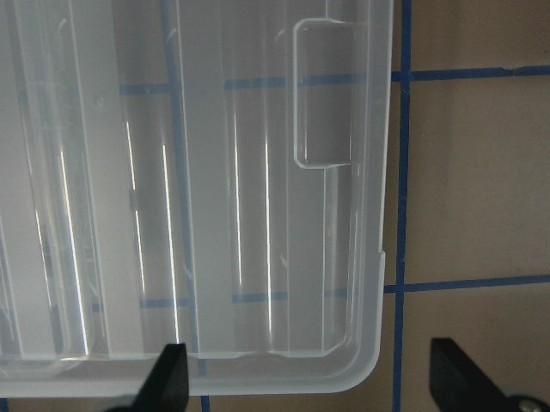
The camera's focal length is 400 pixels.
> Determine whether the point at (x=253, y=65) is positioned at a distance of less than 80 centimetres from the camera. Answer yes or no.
yes
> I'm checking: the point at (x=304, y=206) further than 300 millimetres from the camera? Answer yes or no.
yes
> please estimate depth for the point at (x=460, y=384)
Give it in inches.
5 inches
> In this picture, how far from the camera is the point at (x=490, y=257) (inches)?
18 inches
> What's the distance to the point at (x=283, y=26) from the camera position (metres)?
0.40 metres
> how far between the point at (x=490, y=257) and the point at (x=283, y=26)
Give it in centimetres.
35 centimetres
